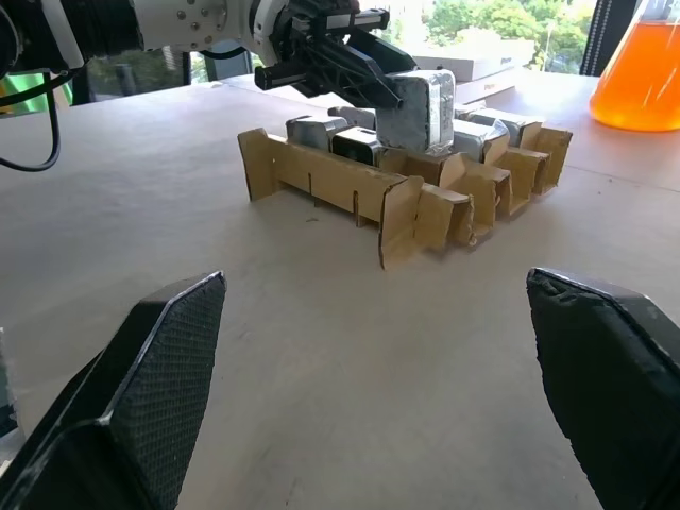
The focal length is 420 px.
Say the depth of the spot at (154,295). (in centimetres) 7.9 cm
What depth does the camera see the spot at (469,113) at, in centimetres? 31.1 cm
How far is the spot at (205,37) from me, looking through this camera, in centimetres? 30.3 cm
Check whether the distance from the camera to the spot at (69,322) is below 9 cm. no
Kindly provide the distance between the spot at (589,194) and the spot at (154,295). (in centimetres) 30.3 cm
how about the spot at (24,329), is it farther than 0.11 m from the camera yes
